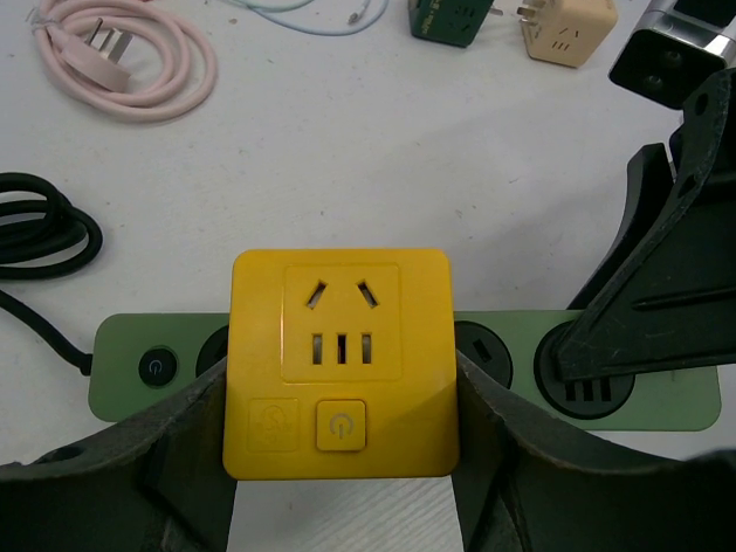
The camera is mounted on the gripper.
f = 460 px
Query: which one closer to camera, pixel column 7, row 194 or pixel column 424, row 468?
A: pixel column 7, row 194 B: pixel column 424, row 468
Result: B
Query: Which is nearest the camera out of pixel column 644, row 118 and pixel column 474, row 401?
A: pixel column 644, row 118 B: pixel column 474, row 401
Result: B
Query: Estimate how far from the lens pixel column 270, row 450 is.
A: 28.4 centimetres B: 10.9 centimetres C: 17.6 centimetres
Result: B
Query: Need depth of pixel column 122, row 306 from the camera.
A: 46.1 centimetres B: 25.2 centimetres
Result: B
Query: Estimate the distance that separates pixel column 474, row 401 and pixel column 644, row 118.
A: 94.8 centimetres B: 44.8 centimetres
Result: B
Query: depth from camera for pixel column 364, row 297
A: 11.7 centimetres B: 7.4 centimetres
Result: A
